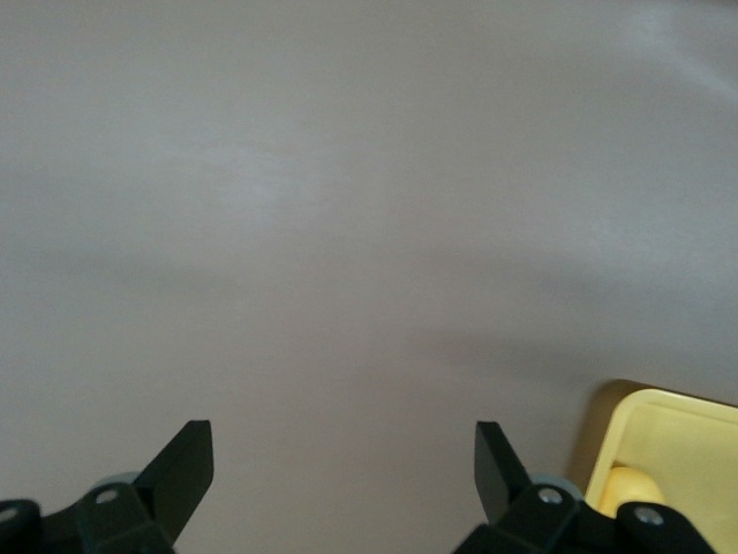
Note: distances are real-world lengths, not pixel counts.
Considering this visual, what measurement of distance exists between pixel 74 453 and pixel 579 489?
60.4cm

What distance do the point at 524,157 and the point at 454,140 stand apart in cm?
7.3

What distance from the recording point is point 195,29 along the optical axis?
46.7 centimetres

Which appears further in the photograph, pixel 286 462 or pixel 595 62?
pixel 286 462

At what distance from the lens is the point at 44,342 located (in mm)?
527

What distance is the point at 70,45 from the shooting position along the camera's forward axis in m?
0.478

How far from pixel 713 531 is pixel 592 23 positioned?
0.567 metres

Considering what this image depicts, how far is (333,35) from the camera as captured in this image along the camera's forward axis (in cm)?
45.7

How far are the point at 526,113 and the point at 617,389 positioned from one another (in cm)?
31.2

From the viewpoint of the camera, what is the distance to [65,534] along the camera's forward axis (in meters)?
0.100

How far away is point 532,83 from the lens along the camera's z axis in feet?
1.470

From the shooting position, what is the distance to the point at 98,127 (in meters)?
0.486

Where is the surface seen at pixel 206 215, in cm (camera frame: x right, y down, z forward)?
(-18.2, -7.3, 49.1)

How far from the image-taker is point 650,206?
1.494 ft

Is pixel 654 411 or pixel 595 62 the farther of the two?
pixel 654 411

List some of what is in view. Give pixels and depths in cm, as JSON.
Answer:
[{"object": "tray", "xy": [680, 444], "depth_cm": 49.3}, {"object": "potato", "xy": [632, 486], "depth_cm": 46.9}]

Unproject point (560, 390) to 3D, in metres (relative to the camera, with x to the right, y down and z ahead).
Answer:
(0.208, 0.120, 0.491)

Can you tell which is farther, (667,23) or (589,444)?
(589,444)
